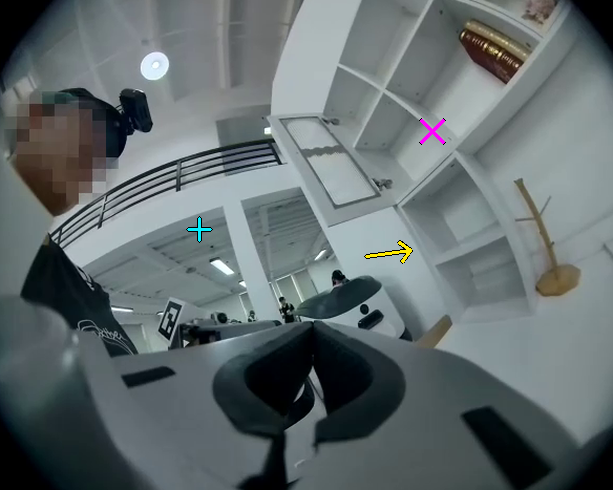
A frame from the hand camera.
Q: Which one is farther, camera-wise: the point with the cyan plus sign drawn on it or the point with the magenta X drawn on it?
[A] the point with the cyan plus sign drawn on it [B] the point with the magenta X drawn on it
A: A
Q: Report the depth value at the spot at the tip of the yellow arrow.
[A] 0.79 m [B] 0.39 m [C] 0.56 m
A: A
